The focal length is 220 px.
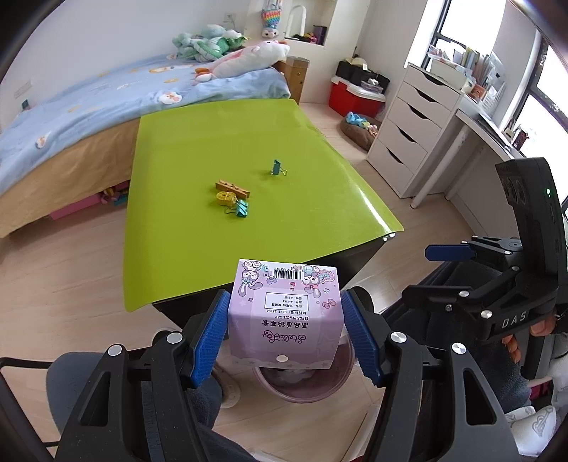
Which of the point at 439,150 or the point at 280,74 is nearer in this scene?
the point at 280,74

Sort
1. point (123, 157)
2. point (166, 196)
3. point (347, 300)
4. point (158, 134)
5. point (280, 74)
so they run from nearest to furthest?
point (347, 300) < point (166, 196) < point (158, 134) < point (123, 157) < point (280, 74)

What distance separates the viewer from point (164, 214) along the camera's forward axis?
29.3cm

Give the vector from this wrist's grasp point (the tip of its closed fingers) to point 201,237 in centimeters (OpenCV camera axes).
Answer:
(-11.6, -3.9, 15.3)

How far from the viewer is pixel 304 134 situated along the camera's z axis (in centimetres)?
50.3

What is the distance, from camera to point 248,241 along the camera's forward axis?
0.294 m

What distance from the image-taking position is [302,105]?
160.5cm

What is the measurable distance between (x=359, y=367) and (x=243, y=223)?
561 mm

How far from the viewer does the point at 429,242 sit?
3.053 feet

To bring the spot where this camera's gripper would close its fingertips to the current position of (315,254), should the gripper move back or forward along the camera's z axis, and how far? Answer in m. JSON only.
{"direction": "forward", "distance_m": 0.170}

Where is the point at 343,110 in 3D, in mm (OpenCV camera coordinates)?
(482, -1096, 1559)

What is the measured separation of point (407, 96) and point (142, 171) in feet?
3.766

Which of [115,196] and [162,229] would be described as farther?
[115,196]

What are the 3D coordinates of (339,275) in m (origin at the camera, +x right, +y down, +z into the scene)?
(0.108, 0.070, 0.429)

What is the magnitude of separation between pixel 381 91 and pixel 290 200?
1.731 m

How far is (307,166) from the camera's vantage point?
42.1cm

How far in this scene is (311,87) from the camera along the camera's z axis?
1550mm

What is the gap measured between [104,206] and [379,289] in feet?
3.917

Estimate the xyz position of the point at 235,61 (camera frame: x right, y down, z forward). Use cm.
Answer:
(-18.0, -63.3, 56.3)

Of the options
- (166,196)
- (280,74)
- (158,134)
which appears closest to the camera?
(166,196)

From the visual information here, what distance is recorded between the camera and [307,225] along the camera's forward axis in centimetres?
32.9

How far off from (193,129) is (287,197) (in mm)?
309

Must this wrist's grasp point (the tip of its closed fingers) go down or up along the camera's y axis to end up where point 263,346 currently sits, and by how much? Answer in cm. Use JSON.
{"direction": "down", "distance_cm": 2.5}

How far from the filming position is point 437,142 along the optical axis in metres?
0.752

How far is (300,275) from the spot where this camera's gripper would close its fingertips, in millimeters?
16

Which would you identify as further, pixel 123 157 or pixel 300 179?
pixel 123 157

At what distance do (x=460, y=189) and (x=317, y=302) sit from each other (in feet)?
5.245
